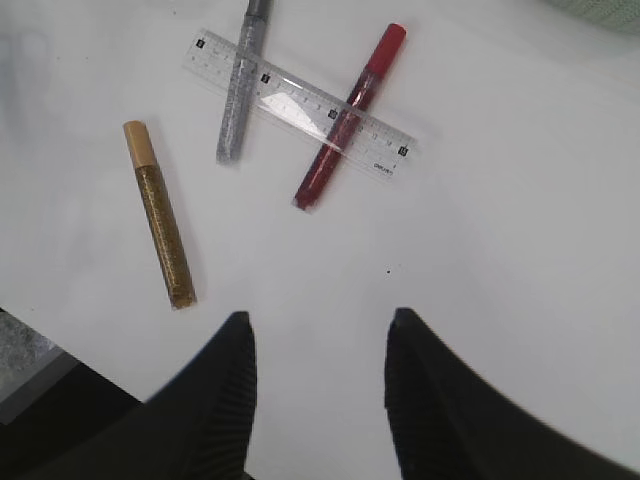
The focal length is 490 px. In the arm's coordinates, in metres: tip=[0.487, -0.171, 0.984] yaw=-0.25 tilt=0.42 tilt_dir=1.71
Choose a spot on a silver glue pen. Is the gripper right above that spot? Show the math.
Silver glue pen: pixel (254, 27)
Where the gripper would land: (362, 248)
Error right in the picture ≈ -0.071 m
Error up in the picture ≈ 0.143 m
Picture right, in the arm's axes = (cos(yaw), sin(yaw)) = (cos(-0.25), sin(-0.25)) = (0.969, -0.247)
Picture up, in the arm's axes = (-sin(yaw), cos(yaw)) = (0.247, 0.969)
Move = error right * picture right + error up * picture up = -0.071 * (0.969, -0.247) + 0.143 * (0.247, 0.969) = (-0.033, 0.156) m
New position = tip + move = (0.487, -0.171) + (-0.033, 0.156) = (0.454, -0.015) m
Distance to move = sqrt((-0.033)^2 + 0.156^2) = 0.159 m
Lined up (within 0.02 m)? 0.159 >= 0.02, so no
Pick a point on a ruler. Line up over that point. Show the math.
Ruler: pixel (378, 149)
Where the gripper would land: (362, 248)
Error right in the picture ≈ 0.010 m
Error up in the picture ≈ 0.062 m
Picture right, in the arm's axes = (cos(yaw), sin(yaw)) = (cos(-0.25), sin(-0.25)) = (0.969, -0.247)
Picture up, in the arm's axes = (-sin(yaw), cos(yaw)) = (0.247, 0.969)
Move = error right * picture right + error up * picture up = 0.010 * (0.969, -0.247) + 0.062 * (0.247, 0.969) = (0.025, 0.058) m
New position = tip + move = (0.487, -0.171) + (0.025, 0.058) = (0.512, -0.113) m
Distance to move = sqrt(0.025^2 + 0.058^2) = 0.063 m
Lined up before the move (within 0.02 m)? 0.063 >= 0.02, so no
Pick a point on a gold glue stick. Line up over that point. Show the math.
Gold glue stick: pixel (163, 225)
Where the gripper would land: (362, 248)
Error right in the picture ≈ -0.132 m
Error up in the picture ≈ 0.014 m
Picture right, in the arm's axes = (cos(yaw), sin(yaw)) = (cos(-0.25), sin(-0.25)) = (0.969, -0.247)
Picture up, in the arm's axes = (-sin(yaw), cos(yaw)) = (0.247, 0.969)
Move = error right * picture right + error up * picture up = -0.132 * (0.969, -0.247) + 0.014 * (0.247, 0.969) = (-0.124, 0.046) m
New position = tip + move = (0.487, -0.171) + (-0.124, 0.046) = (0.363, -0.125) m
Distance to move = sqrt((-0.124)^2 + 0.046^2) = 0.132 m
Lined up before the move (within 0.02 m)? 0.132 >= 0.02, so no
